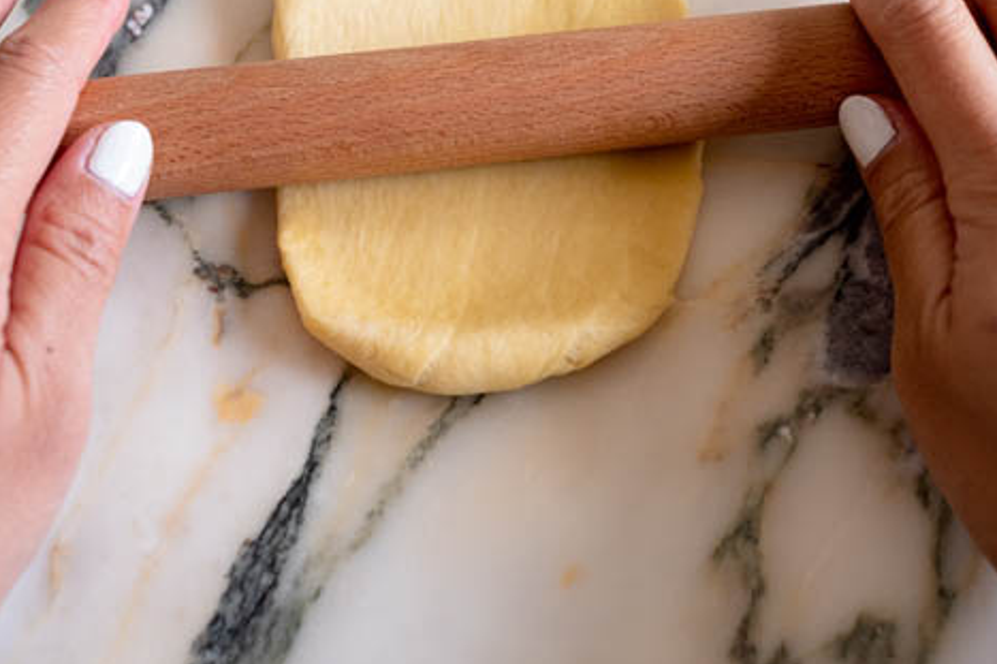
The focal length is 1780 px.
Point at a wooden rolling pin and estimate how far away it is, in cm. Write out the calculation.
Position in the image: (489, 101)
Edge pixels: (67, 133), (880, 62)
Apparent span = sqrt((880 - 67)**2 + (133 - 62)**2) = 816 px
True span ~ 20.1 cm
Distance = focal length * true span / apparent span = 1780 * 20.1 / 816 = 43.8 cm
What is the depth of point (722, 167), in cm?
48.2
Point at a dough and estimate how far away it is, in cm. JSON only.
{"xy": [487, 223], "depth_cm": 45.6}
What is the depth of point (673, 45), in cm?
44.3
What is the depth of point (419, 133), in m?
0.434
